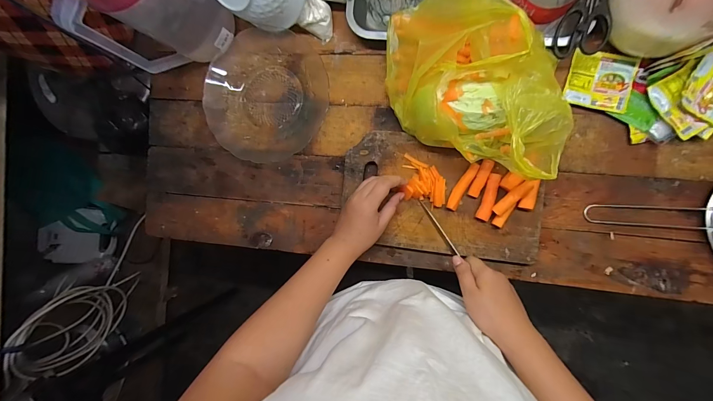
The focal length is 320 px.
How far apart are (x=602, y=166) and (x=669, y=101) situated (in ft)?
0.357

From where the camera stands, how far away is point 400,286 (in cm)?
41.9

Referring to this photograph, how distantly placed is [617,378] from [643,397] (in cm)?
10.5

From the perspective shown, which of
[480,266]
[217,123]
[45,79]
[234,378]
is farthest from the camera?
[45,79]

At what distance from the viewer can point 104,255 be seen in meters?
1.190

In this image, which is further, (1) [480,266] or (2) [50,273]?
(2) [50,273]

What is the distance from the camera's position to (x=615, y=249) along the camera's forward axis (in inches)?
18.23

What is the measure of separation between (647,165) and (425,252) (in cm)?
33.7

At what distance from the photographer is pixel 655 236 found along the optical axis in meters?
0.454

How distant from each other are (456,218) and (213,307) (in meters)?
1.158

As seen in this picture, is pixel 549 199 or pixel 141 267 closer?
pixel 549 199

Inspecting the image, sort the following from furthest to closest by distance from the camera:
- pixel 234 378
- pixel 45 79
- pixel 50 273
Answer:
pixel 50 273
pixel 45 79
pixel 234 378

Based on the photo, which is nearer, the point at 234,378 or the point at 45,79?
the point at 234,378

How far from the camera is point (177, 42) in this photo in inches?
20.24

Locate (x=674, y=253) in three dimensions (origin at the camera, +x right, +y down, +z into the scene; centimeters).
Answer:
(45.1, 7.5, 45.0)

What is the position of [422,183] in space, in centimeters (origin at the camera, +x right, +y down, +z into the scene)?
(9.8, -2.5, 47.2)

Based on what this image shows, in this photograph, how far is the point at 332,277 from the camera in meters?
0.430

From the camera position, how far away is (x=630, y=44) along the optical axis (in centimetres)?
42.5

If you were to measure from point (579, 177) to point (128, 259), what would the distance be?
4.368 ft

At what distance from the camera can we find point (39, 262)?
41.60 inches

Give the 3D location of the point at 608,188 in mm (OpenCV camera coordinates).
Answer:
(368, -18, 463)

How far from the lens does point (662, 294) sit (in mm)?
459

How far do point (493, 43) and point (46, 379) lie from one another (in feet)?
3.301
